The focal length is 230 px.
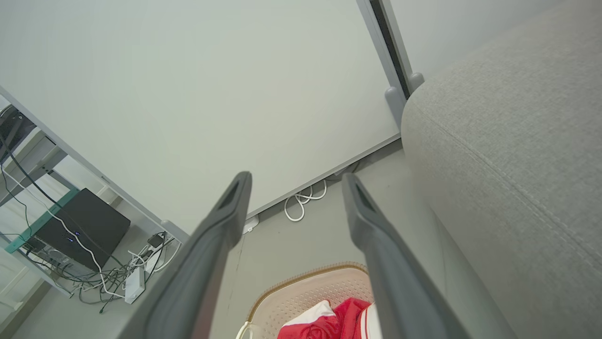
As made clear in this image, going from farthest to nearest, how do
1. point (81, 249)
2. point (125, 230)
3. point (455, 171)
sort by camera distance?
point (125, 230) → point (81, 249) → point (455, 171)

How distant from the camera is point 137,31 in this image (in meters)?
0.564

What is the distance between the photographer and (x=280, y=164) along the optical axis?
2.635 feet

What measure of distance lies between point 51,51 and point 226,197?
0.851 m

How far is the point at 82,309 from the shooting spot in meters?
1.277

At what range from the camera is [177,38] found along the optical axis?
580 mm

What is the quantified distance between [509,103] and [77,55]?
36.10 inches

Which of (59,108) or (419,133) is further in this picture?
(59,108)

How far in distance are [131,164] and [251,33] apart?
583 mm

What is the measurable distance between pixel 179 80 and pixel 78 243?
5.318 feet

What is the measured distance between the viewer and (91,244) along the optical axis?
157.5 cm

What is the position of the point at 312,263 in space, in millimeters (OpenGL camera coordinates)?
(40, -283, -677)

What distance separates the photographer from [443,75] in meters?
0.382

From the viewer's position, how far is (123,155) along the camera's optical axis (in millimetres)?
743

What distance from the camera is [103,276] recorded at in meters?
1.441

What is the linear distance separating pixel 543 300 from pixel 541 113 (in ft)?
0.568

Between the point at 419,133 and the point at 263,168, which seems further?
the point at 263,168

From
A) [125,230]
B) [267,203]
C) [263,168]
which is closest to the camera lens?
[263,168]

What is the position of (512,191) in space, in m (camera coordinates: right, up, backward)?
(0.200, -0.022, -0.207)

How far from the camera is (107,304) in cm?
117.3

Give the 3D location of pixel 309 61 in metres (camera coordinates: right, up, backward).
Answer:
(0.030, 0.294, -0.634)

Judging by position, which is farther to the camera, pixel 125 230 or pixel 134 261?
pixel 125 230

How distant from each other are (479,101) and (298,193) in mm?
742
